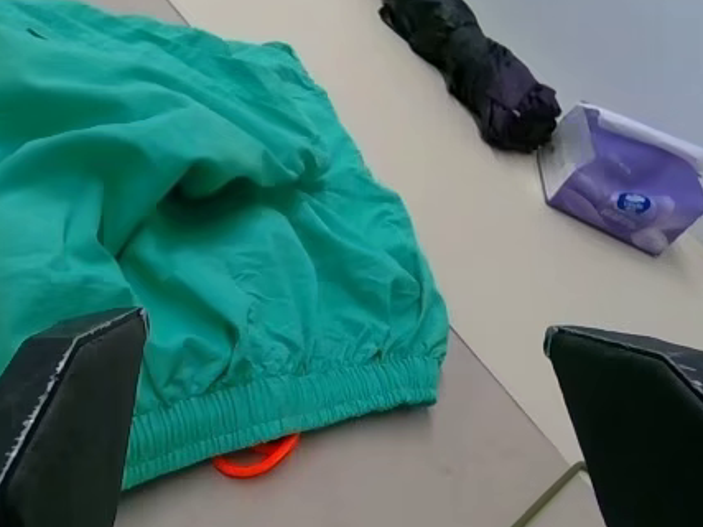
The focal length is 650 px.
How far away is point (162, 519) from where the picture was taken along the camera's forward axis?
0.765ft

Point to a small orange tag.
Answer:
(254, 457)

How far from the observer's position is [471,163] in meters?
0.56

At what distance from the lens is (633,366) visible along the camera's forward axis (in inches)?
3.20

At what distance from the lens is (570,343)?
98 mm

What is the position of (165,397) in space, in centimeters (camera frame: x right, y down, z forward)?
(-7.0, 5.1, 24.1)

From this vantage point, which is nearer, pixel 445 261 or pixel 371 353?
pixel 371 353

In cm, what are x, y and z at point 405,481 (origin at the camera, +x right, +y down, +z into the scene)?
(2.5, 10.1, 30.0)

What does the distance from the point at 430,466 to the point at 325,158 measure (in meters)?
0.20

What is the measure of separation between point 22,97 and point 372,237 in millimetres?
208

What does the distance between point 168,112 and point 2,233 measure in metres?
0.10

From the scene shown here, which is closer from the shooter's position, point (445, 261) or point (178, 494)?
point (178, 494)

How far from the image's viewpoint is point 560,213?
1.856 ft

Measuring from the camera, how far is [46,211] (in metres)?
0.26

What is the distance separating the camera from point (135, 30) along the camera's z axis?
406mm

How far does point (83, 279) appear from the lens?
0.787ft

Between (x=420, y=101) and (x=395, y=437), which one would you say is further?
(x=420, y=101)

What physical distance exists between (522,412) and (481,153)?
0.27 meters
